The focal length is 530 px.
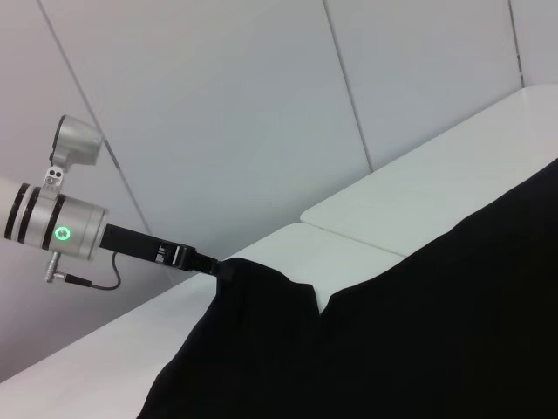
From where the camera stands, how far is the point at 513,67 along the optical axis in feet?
3.37

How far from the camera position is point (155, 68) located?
29.42 inches

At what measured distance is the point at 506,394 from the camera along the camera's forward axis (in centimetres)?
39.0

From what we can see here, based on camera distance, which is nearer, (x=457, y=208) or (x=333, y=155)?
(x=457, y=208)

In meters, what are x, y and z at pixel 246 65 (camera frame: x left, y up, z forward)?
(0.057, 0.219, 0.797)

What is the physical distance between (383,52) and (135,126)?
1.394ft

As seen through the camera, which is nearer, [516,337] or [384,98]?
[516,337]

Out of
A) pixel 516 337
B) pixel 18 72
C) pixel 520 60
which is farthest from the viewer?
pixel 520 60

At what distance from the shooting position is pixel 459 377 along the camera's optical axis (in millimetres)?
420

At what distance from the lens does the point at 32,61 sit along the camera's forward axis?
68.8 centimetres

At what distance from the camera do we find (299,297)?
2.002ft

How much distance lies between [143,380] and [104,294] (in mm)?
259

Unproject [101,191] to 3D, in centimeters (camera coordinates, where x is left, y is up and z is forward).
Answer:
(26.3, 2.8, 76.5)

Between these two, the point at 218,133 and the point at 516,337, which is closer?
the point at 516,337

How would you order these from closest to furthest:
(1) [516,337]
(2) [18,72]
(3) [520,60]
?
(1) [516,337], (2) [18,72], (3) [520,60]

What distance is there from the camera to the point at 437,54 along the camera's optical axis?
0.94 m

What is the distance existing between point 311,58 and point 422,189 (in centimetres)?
26.9

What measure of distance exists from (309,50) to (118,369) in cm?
53.8

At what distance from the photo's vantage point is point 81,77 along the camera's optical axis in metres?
0.72

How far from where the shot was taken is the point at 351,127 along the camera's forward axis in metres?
0.90

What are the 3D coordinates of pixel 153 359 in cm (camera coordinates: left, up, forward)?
(14.9, -16.9, 60.8)

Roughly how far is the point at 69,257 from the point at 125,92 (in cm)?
25.3

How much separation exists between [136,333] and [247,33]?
1.484 feet
